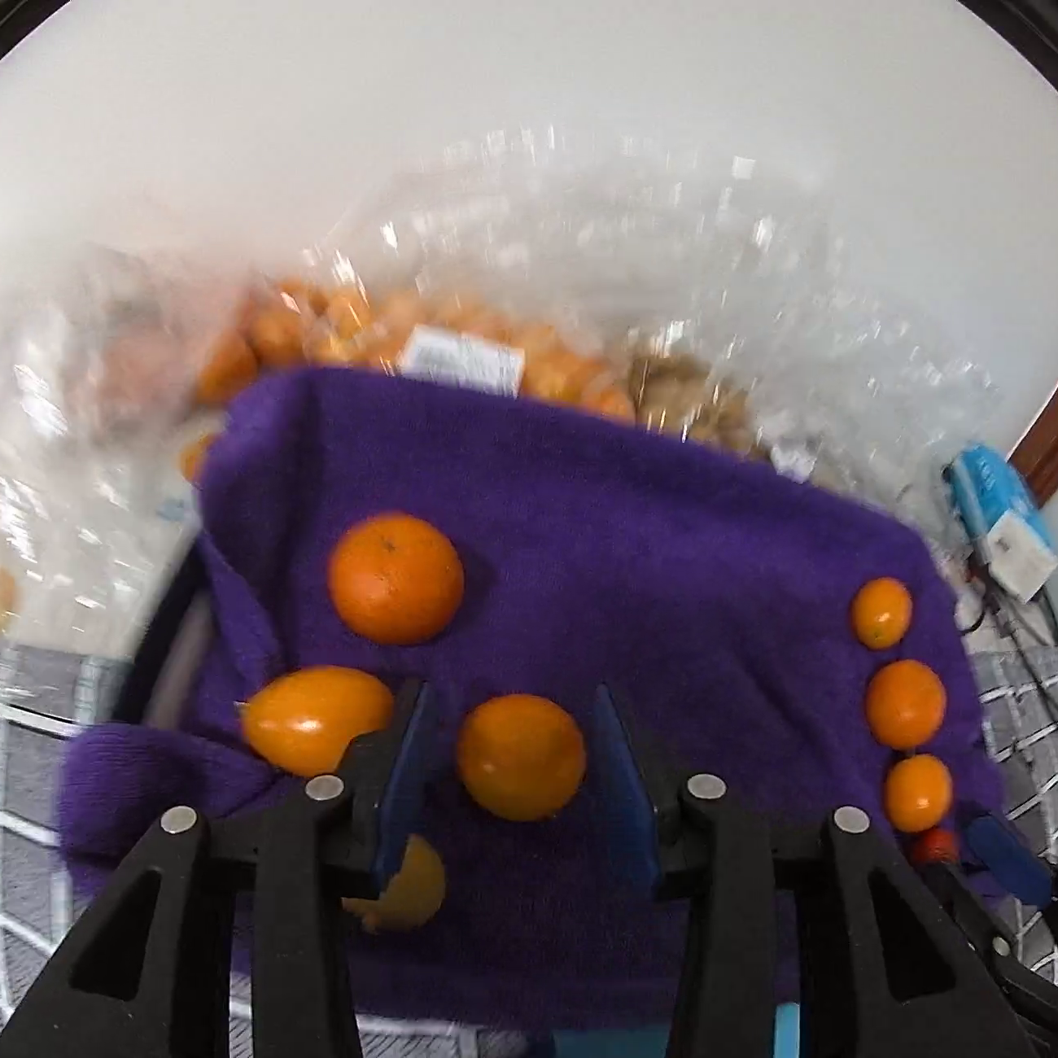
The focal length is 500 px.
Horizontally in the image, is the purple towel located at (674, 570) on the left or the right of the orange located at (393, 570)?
Right
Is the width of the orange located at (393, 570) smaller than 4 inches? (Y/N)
Y
